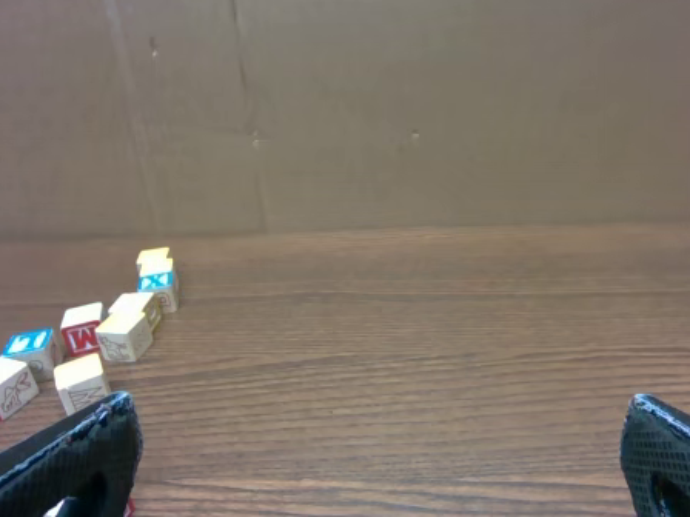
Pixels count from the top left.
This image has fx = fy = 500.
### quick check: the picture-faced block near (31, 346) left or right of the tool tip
left

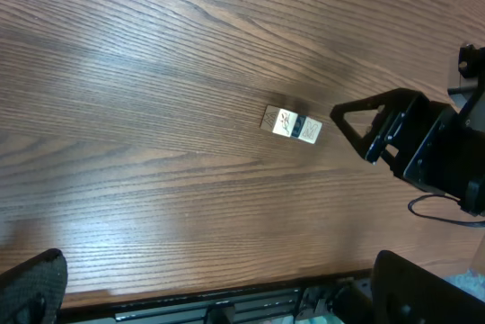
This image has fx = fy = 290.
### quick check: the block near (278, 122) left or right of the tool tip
right

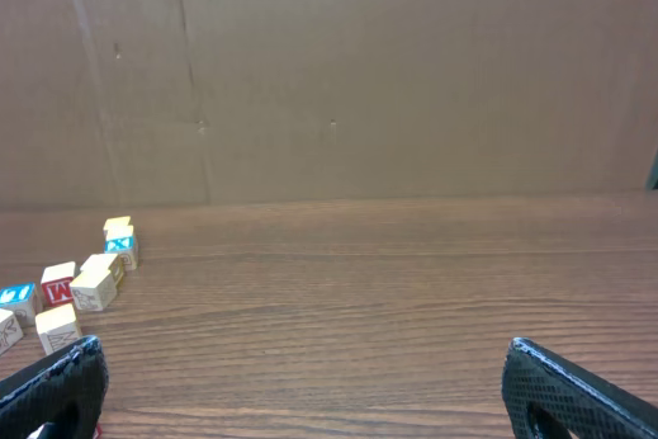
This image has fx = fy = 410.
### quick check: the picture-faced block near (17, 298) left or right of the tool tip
left

